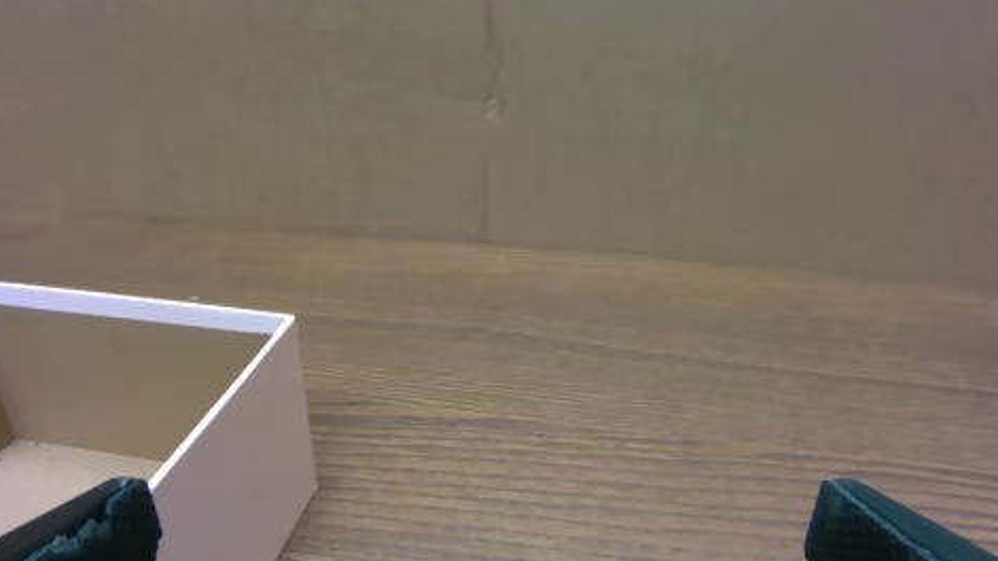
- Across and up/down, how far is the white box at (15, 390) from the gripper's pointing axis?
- 25.3 cm left, 14.6 cm down
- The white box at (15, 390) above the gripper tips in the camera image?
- yes
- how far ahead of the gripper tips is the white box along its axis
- 24.0 cm
